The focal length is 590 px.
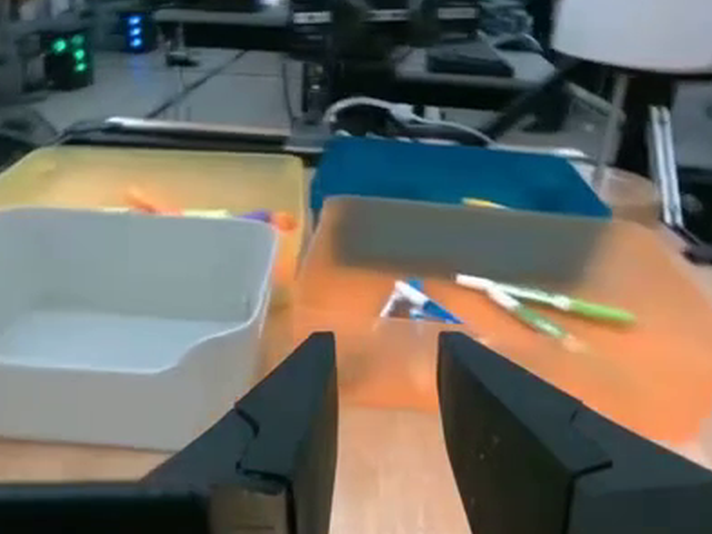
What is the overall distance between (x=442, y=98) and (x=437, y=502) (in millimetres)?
916

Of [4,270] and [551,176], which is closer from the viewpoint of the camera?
[4,270]

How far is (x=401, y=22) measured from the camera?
1.800 ft

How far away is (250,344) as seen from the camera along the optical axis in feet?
0.939

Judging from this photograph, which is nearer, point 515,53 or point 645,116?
point 645,116

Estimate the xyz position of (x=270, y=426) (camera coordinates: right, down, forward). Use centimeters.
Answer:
(-1.0, 1.9, 7.0)

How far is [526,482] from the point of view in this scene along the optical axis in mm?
71

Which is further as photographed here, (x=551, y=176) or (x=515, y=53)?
(x=515, y=53)

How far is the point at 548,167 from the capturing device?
1.890ft

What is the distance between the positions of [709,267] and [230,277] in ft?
1.485

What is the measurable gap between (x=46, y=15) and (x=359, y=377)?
491.9 centimetres

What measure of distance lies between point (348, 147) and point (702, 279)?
0.350m

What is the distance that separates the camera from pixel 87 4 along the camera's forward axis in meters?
4.421

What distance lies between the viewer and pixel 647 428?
0.334 m

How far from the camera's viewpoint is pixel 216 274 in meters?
0.388

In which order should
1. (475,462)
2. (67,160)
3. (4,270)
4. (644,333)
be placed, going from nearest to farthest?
(475,462)
(4,270)
(644,333)
(67,160)

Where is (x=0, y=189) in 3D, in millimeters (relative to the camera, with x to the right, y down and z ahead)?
(-297, -65, 472)

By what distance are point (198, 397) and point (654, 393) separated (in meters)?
0.235

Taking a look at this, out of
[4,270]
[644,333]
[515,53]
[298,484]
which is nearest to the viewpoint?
[298,484]

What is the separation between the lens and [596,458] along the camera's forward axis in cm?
6.3

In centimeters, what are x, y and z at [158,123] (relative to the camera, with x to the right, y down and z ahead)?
(-28.8, -20.9, 83.4)

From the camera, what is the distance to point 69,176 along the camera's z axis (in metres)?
0.545

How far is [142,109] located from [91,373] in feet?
13.635
